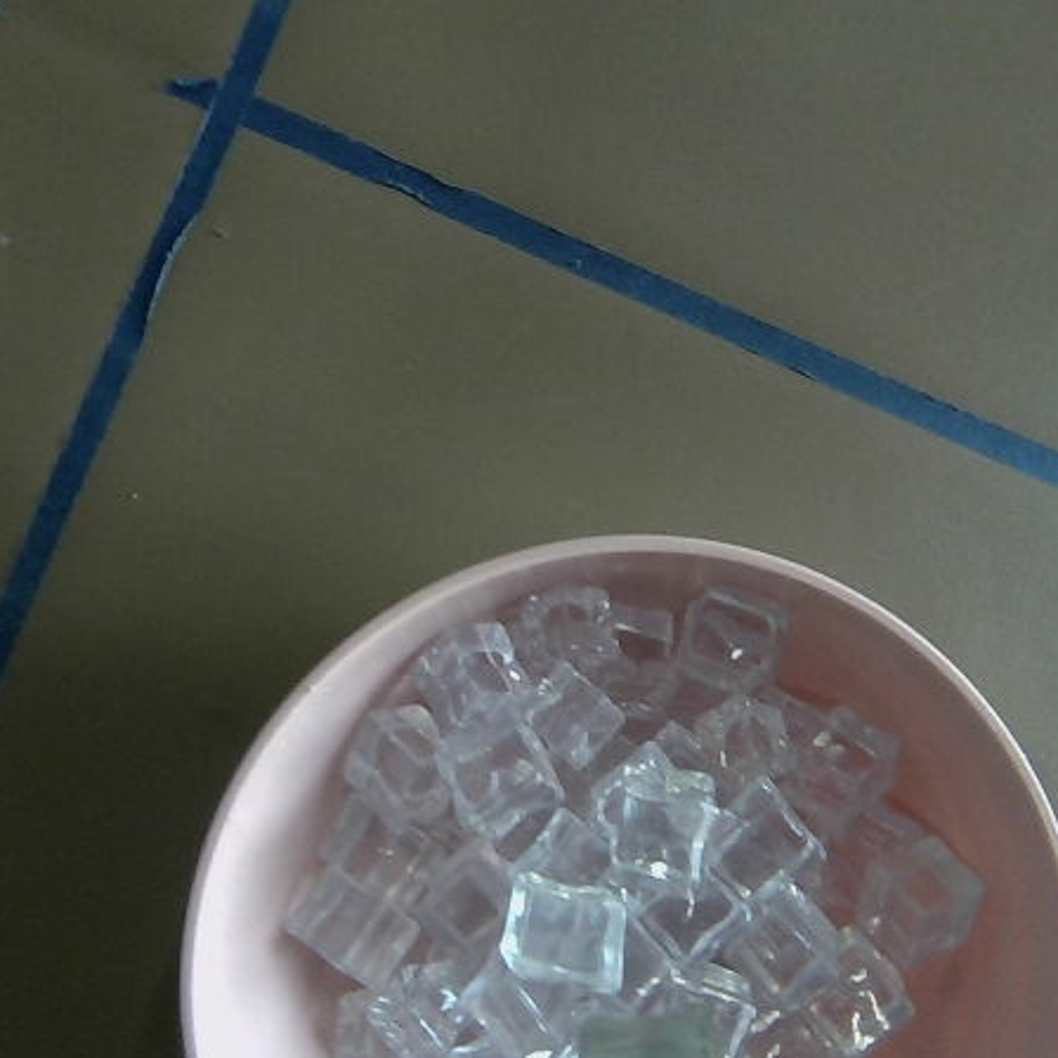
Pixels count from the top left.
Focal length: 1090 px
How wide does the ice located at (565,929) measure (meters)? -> 0.029
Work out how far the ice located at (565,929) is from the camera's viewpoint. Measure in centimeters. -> 26.0
